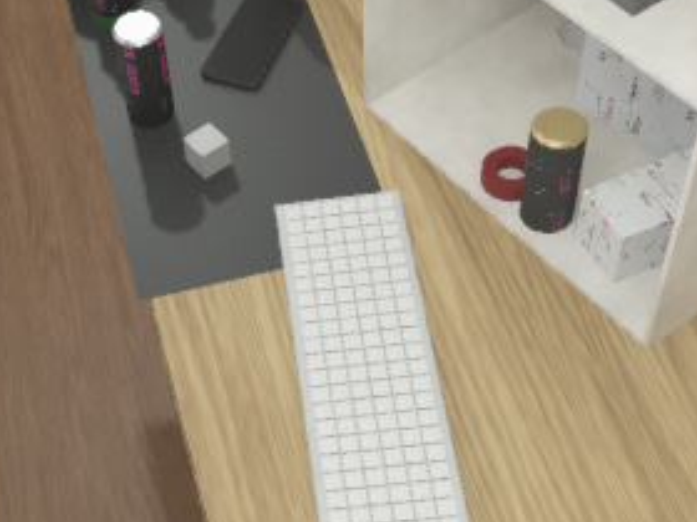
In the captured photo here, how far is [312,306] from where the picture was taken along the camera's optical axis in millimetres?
1425

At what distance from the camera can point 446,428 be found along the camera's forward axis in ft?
4.385

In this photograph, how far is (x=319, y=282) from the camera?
1.441 m

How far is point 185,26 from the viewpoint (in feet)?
5.595

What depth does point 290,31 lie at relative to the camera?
5.540 feet

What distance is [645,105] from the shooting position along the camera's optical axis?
4.964ft

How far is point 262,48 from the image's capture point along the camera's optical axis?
1666mm

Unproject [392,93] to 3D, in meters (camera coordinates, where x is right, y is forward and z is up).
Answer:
(0.046, 1.619, 0.186)

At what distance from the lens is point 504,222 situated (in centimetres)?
150.1

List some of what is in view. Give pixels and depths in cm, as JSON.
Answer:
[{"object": "can", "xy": [143, 70], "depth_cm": 152.5}]

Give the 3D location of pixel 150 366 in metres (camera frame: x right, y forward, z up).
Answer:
(-0.347, 2.496, -0.186)
